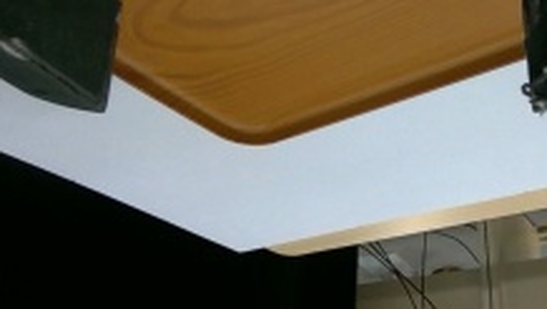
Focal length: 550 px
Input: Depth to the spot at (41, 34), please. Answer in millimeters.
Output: I'd estimate 77mm.
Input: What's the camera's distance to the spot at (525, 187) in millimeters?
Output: 514mm or so.
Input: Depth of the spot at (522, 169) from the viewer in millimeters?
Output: It's 481mm away.
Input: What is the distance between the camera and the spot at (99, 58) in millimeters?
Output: That's 90mm.
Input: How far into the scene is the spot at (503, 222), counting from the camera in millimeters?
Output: Around 1914mm.
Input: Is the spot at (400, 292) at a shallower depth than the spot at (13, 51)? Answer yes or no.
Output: No.
